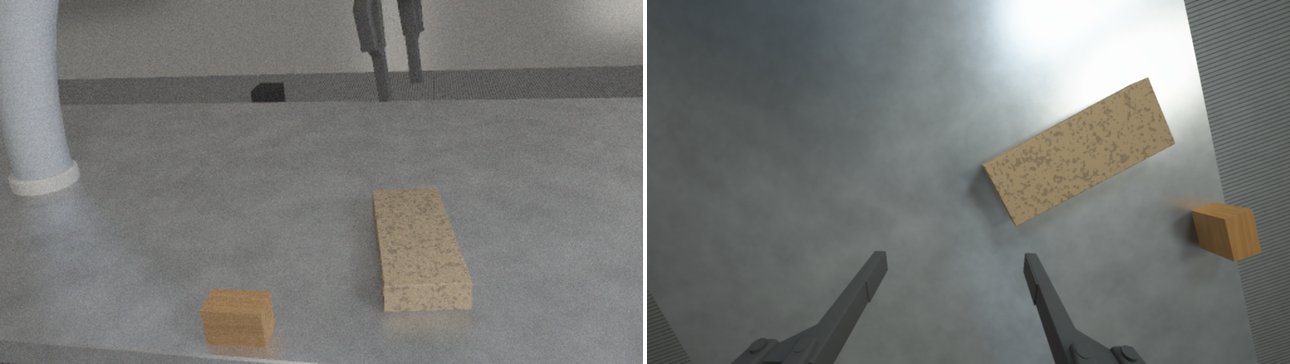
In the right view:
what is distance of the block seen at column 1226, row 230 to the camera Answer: 23.2 centimeters
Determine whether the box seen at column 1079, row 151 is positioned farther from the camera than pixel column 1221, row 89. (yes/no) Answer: No
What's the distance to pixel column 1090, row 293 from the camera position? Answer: 27.6 centimeters
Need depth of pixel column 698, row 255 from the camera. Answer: 26.2 centimeters
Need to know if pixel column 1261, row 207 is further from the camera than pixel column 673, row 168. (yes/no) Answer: Yes
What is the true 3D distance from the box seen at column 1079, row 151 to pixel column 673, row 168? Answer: 44.2 centimeters
